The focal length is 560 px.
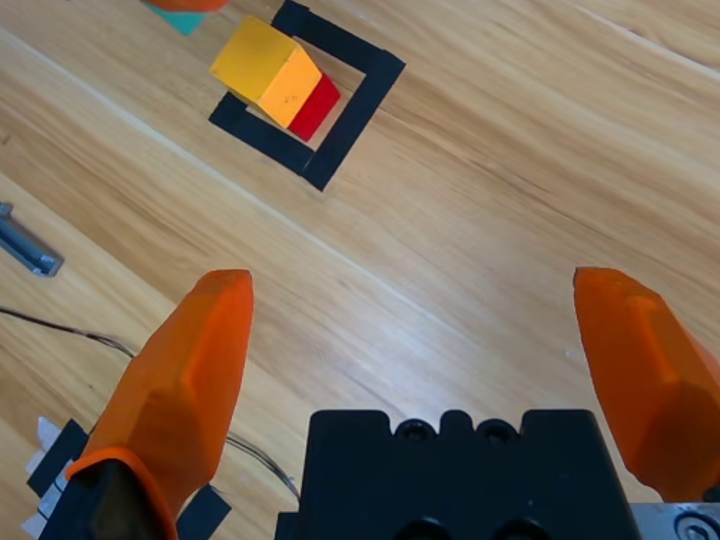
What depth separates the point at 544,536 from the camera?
0.070 metres

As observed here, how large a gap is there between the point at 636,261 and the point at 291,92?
22.7 cm

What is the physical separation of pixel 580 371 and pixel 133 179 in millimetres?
329

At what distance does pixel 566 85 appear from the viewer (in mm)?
344

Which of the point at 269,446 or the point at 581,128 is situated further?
the point at 269,446

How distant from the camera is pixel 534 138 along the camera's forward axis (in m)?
0.346

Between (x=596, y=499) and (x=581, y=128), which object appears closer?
(x=596, y=499)

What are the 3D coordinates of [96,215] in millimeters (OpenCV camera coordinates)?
(-190, -40, 414)

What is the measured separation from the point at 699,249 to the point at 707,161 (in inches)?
2.12

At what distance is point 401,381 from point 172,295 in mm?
169

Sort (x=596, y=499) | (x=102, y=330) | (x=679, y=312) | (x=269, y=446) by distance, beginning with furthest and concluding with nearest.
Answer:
(x=102, y=330) > (x=269, y=446) > (x=679, y=312) > (x=596, y=499)

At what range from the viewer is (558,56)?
13.63 inches

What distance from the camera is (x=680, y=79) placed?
327mm

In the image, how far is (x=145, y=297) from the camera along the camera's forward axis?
1.310ft

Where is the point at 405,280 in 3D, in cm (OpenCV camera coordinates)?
(3.0, 0.6, 35.7)

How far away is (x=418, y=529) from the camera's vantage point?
7.3 centimetres

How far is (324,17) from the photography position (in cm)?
38.7

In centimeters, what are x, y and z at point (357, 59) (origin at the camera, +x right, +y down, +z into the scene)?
(-0.2, -14.3, 37.8)

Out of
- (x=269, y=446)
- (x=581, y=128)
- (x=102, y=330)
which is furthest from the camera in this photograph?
(x=102, y=330)

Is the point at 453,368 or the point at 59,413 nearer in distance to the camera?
the point at 453,368

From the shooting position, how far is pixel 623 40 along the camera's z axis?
338 millimetres

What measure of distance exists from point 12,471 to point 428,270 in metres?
0.329

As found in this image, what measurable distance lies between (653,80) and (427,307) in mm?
198
